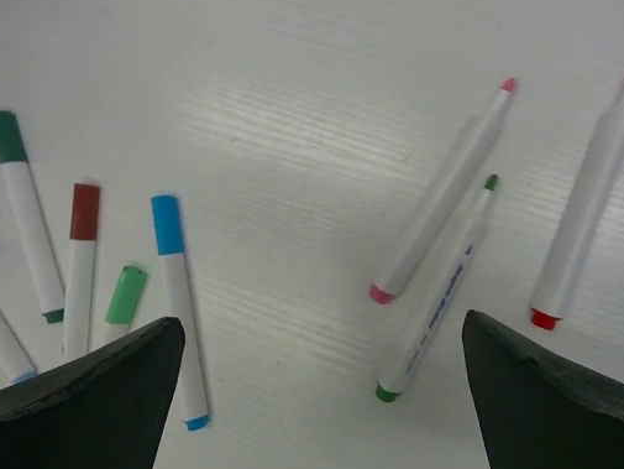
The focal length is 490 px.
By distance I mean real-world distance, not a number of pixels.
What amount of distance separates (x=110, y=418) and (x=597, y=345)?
0.611 ft

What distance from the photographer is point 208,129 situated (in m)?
0.249

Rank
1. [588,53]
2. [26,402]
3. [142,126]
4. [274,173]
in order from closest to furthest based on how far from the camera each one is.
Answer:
[26,402] → [588,53] → [274,173] → [142,126]

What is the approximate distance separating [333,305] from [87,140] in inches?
6.37

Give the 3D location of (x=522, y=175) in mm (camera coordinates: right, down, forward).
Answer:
(89, -25, 202)

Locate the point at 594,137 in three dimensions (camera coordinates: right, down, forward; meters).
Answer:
(0.115, -0.039, 0.193)

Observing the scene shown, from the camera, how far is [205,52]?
24.8cm

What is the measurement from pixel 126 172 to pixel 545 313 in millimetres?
218

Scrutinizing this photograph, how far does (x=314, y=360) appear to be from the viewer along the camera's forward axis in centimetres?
23.6

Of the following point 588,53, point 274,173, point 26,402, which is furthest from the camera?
point 274,173

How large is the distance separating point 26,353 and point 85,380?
0.784 ft

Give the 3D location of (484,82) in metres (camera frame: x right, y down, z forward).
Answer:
(0.073, -0.064, 0.206)

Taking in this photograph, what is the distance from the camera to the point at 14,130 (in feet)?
0.936

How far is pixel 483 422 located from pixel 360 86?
0.155 metres

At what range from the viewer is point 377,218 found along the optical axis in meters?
0.223

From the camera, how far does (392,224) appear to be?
22.1cm

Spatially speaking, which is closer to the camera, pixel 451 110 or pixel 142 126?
pixel 451 110

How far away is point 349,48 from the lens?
22.5 cm

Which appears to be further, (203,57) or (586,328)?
(203,57)

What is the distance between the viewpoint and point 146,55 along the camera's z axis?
0.259 metres

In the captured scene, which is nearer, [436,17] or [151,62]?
[436,17]

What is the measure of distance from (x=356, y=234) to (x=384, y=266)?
0.066 feet

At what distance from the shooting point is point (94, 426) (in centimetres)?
9.6
